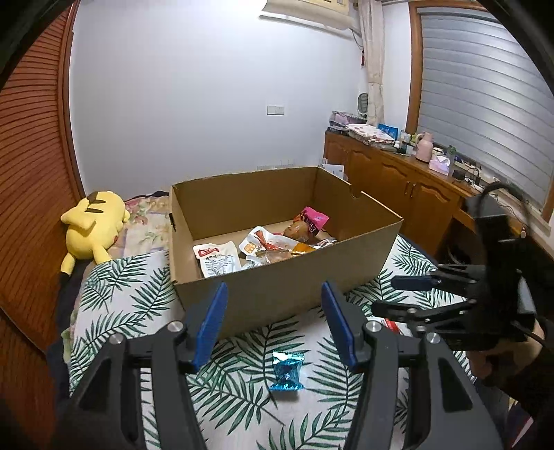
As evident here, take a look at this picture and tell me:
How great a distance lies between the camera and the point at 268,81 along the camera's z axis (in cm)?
161.0

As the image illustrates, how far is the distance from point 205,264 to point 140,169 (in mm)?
1798

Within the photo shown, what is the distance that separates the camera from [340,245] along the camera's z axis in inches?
8.81

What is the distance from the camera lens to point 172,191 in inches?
12.70

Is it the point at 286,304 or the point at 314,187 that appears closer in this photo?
the point at 286,304

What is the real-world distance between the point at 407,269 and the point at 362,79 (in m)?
2.39

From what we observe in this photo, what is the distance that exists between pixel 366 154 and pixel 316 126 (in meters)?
0.69

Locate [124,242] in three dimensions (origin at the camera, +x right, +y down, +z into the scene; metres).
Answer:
(-0.646, 0.056, 0.746)

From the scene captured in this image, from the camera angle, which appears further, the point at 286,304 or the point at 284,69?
the point at 284,69

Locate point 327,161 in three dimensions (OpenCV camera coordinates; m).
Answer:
(0.567, -0.749, 2.216)

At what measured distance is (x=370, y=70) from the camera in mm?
1488

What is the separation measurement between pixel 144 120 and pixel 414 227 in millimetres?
2326

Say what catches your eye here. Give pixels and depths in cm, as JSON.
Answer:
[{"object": "leaf-print cover", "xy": [139, 298], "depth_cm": 27.7}, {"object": "yellow plush", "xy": [94, 227], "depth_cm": 61.6}, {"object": "box", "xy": [277, 294], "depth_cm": 22.6}, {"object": "pink packet", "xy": [316, 219], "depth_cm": 40.7}, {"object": "blue candy", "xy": [286, 371], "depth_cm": 19.5}]

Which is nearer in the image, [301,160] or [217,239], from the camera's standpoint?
[217,239]

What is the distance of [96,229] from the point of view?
62.0cm

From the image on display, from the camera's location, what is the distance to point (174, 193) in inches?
13.34

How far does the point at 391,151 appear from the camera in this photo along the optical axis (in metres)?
1.49

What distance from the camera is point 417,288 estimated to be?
0.20 metres
